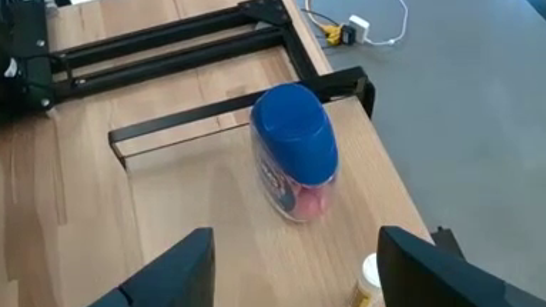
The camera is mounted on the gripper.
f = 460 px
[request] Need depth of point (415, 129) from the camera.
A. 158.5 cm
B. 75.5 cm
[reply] A
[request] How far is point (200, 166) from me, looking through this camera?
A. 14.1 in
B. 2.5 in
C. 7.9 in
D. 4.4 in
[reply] A
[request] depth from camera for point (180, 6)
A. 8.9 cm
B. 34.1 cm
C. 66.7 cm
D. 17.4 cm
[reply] C
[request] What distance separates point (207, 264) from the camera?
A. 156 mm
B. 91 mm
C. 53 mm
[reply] B
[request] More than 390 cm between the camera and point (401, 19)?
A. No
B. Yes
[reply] A
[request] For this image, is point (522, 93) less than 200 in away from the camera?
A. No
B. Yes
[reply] B
